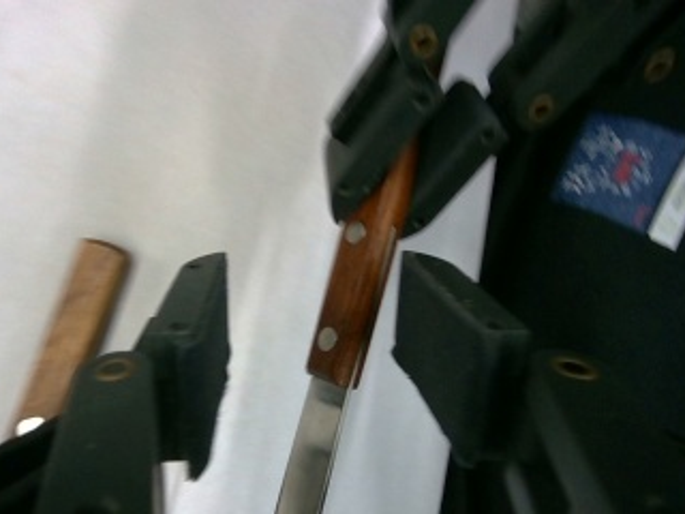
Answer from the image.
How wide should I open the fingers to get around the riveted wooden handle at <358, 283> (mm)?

14 mm.

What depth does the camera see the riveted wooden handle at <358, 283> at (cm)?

11.4 cm.

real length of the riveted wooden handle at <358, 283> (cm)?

5.4 cm.

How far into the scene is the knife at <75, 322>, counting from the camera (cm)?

14.9 cm.

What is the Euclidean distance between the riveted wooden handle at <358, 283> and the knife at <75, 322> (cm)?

9.2 cm.

